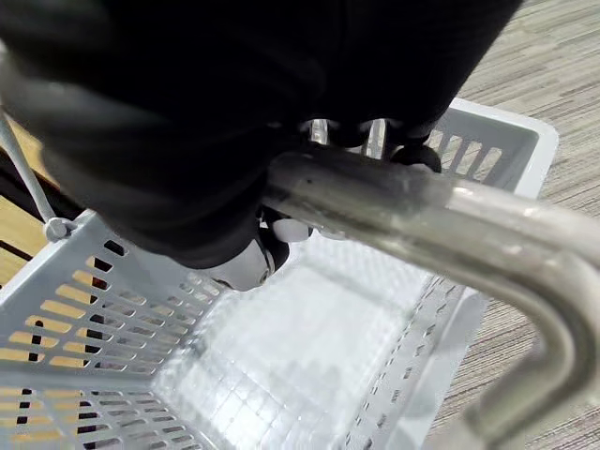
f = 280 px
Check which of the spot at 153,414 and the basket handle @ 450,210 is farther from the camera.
the spot at 153,414
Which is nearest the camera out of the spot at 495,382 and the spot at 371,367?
the spot at 495,382
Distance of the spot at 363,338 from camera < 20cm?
no
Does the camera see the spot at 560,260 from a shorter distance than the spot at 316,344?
yes
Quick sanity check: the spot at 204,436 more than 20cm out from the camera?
yes
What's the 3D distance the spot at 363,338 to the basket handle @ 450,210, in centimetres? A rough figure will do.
30cm
